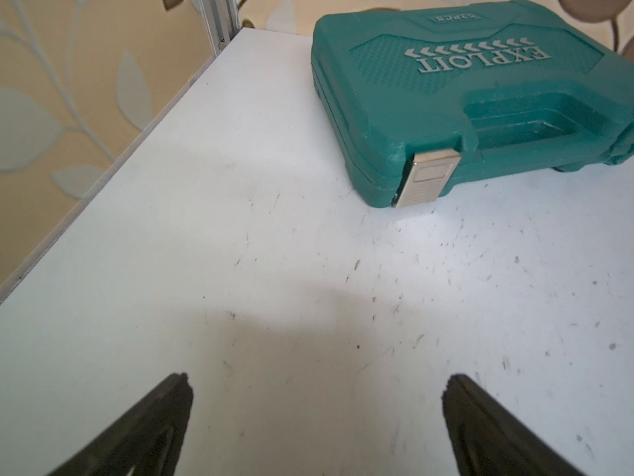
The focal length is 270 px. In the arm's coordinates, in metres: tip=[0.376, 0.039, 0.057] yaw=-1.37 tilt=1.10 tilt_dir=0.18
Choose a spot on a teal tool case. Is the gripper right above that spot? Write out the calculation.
Teal tool case: pixel (479, 91)
Spot straight below the gripper: (315, 403)
Gap right in the image ≈ 0.114 m
Gap up in the image ≈ 0.172 m
Image right, in the arm's axes = (cos(yaw), sin(yaw)) = (cos(-1.37), sin(-1.37)) = (0.199, -0.980)
Image up, in the arm's axes = (-sin(yaw), cos(yaw)) = (0.980, 0.199)
Move = gap right * image right + gap up * image up = 0.114 * (0.199, -0.980) + 0.172 * (0.980, 0.199) = (0.191, -0.077) m
Target = tip + move = (0.376, 0.039) + (0.191, -0.077) = (0.567, -0.038) m
Length of the move = sqrt(0.191^2 + (-0.077)^2) = 0.206 m
Lined up (within 0.02 m)? 0.206 >= 0.02, so no
